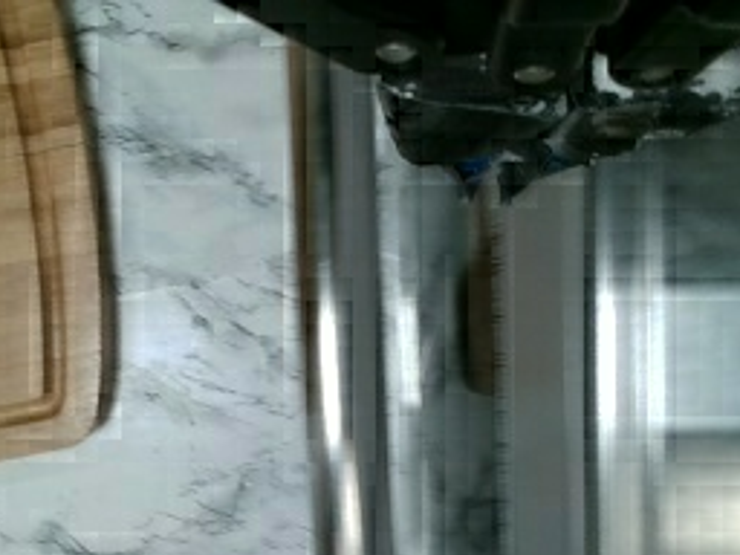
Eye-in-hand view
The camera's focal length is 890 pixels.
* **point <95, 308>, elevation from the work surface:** 2.0 cm
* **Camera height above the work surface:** 40.3 cm
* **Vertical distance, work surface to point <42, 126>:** 1.9 cm
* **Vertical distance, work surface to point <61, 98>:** 1.9 cm
